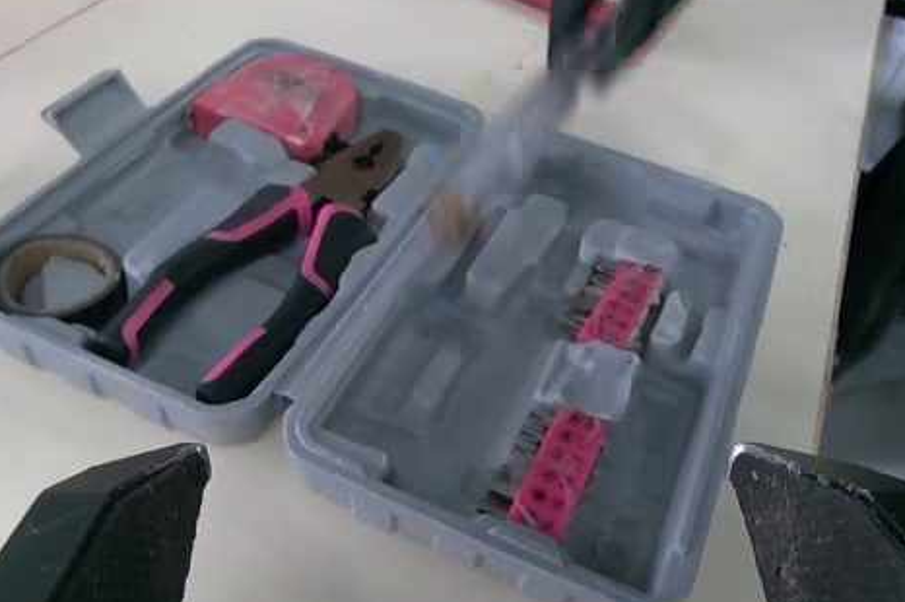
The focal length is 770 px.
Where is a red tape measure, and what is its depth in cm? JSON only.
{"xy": [270, 92], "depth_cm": 31.9}
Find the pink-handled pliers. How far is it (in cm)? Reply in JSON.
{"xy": [305, 298], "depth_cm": 25.1}
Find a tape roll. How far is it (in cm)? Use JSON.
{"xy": [57, 274], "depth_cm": 25.3}
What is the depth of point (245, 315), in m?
0.25
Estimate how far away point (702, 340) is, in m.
0.26
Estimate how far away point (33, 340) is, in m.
0.23
